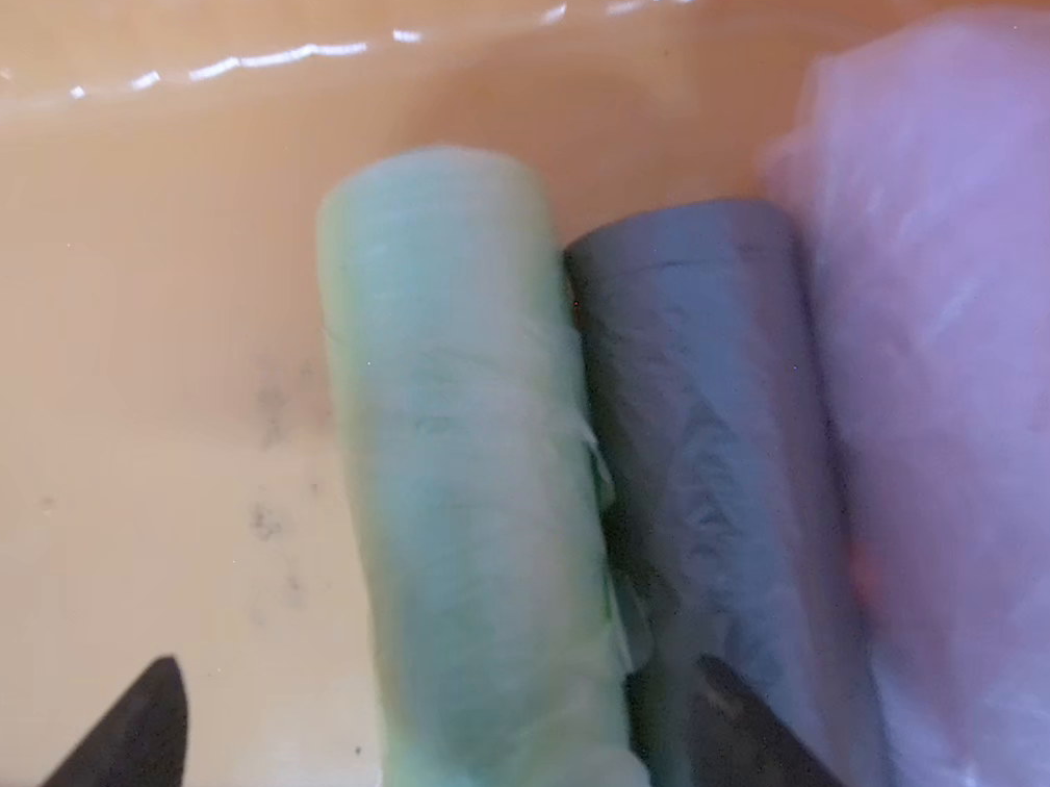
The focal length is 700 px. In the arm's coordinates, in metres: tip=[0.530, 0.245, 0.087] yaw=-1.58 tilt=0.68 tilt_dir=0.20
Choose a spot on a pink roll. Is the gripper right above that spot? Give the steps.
Pink roll: pixel (979, 379)
Going straight down, the gripper lands at: (446, 676)
Gap right in the picture ≈ 0.082 m
Gap up in the picture ≈ 0.042 m
Picture right, in the arm's axes = (cos(yaw), sin(yaw)) = (cos(-1.58), sin(-1.58)) = (-0.009, -1.000)
Picture up, in the arm's axes = (-sin(yaw), cos(yaw)) = (1.000, -0.009)
Move = gap right × picture right + gap up × picture up = 0.082 × (-0.009, -1.000) + 0.042 × (1.000, -0.009) = (0.041, -0.082) m
New position = tip + move = (0.530, 0.245) + (0.041, -0.082) = (0.571, 0.163) m
Length of the move = √(0.041² + (-0.082)²) = 0.092 m
Lined up (within 0.02 m)? 0.092 ≥ 0.02, so no
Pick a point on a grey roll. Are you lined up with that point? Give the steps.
Grey roll: pixel (701, 412)
Going straight down, the gripper lands at: (446, 676)
Gap right in the picture ≈ 0.041 m
Gap up in the picture ≈ 0.037 m
Picture right, in the arm's axes = (cos(yaw), sin(yaw)) = (cos(-1.58), sin(-1.58)) = (-0.009, -1.000)
Picture up, in the arm's axes = (-sin(yaw), cos(yaw)) = (1.000, -0.009)
Move = gap right × picture right + gap up × picture up = 0.041 × (-0.009, -1.000) + 0.037 × (1.000, -0.009) = (0.037, -0.041) m
New position = tip + move = (0.530, 0.245) + (0.037, -0.041) = (0.567, 0.204) m
Length of the move = √(0.037² + (-0.041)²) = 0.055 m
Lined up (within 0.02 m)? 0.055 ≥ 0.02, so no
